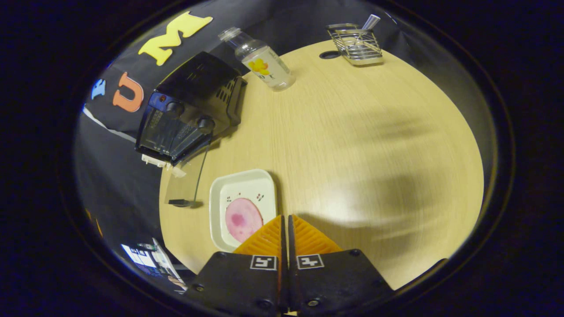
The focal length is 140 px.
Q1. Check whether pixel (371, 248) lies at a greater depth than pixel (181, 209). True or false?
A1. false

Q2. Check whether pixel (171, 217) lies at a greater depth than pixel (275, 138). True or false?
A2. true

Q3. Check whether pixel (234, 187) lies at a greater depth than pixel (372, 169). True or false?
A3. true

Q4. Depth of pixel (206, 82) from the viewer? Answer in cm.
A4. 21.7

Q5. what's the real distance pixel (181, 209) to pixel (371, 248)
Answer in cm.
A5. 46.6

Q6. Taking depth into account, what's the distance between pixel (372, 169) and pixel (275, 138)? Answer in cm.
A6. 14.3

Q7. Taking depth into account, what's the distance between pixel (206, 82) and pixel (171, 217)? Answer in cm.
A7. 52.8

